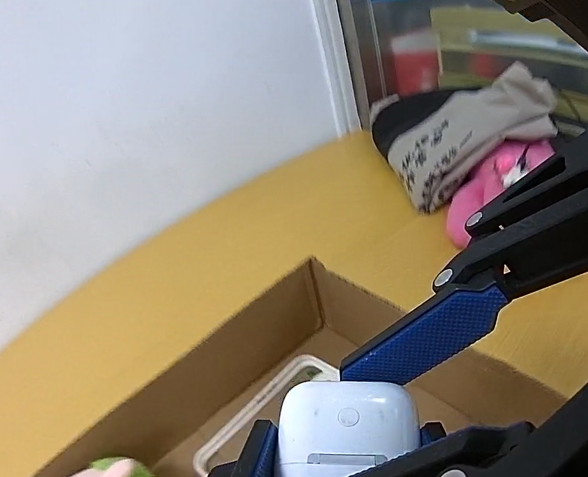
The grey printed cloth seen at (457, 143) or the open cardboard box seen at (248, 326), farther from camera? The farther one is the grey printed cloth.
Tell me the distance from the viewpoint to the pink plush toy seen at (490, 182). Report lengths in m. It's roughly 0.462 metres from the lens.
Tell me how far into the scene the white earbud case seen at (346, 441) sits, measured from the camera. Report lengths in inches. 3.6 inches from the camera.
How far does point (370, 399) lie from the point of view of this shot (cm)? 10.2 centimetres from the camera.
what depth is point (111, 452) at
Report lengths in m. Maybe 0.278 metres.
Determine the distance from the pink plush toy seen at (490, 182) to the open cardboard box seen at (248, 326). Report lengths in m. 0.343 metres or so.
